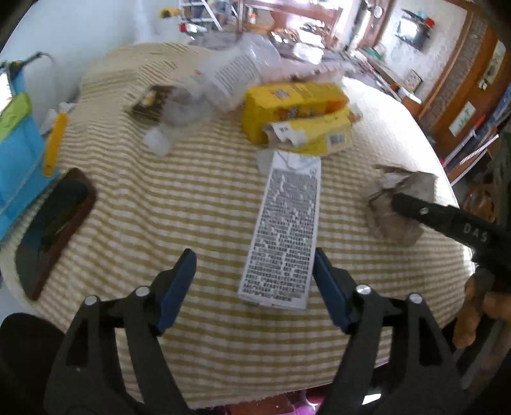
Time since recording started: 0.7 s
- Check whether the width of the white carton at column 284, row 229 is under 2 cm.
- No.
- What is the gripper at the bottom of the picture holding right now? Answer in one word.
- Nothing
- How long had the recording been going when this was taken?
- The recording had been going for 0.7 s.
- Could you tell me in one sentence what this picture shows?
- A black gripper reaches over a cloth-covered table holding a white box with printed text, yellow packaging, a clear plastic bottle and a crumpled wad, with a cluttered room behind.
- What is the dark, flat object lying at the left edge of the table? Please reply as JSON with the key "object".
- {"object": "smartphone"}
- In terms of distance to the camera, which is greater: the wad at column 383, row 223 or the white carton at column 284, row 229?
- The wad.
